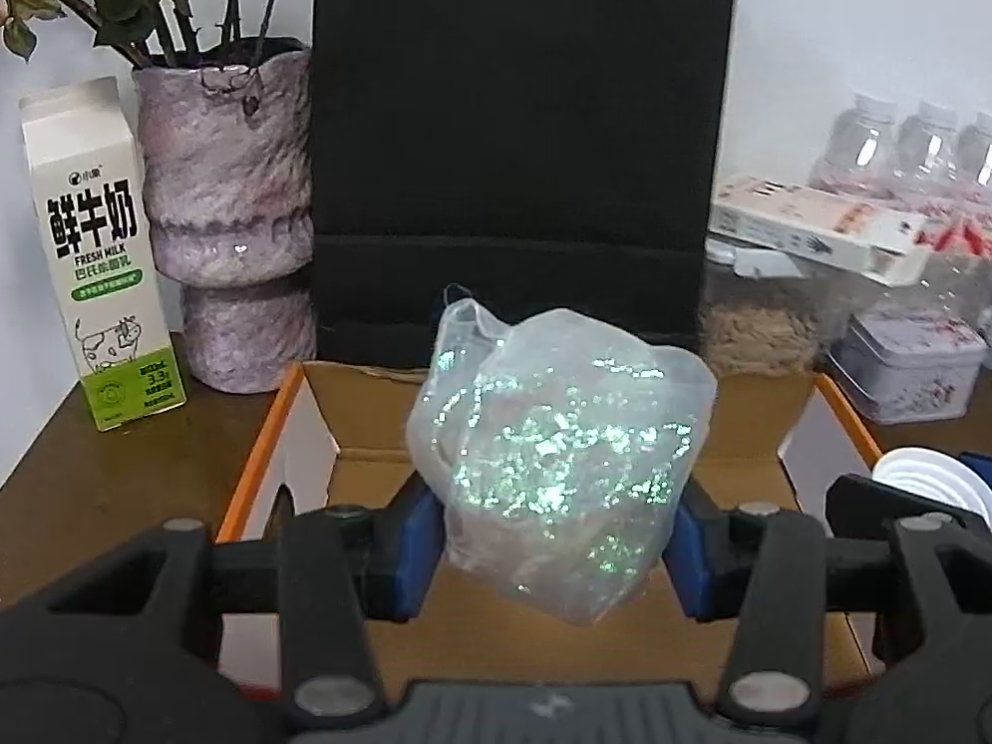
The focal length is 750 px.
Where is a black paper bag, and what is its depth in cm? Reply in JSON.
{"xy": [524, 131], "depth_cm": 44.6}
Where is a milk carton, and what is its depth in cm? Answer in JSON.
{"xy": [96, 250], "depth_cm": 41.3}
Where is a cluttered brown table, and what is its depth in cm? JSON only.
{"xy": [91, 480], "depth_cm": 41.0}
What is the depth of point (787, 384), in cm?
45.5
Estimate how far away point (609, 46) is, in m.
0.424
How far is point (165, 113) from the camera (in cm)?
40.9
